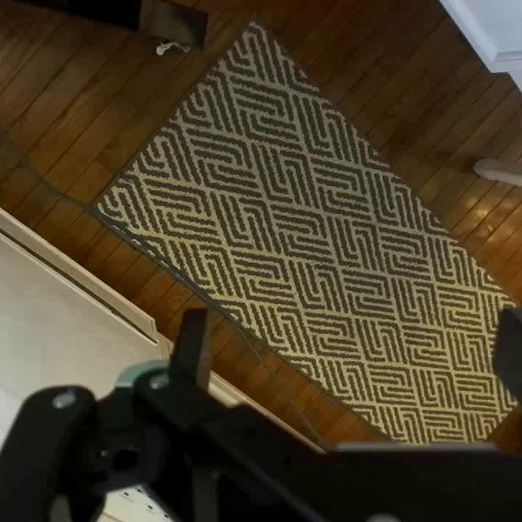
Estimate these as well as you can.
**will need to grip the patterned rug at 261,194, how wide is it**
59 centimeters

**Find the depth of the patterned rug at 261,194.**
139 centimeters

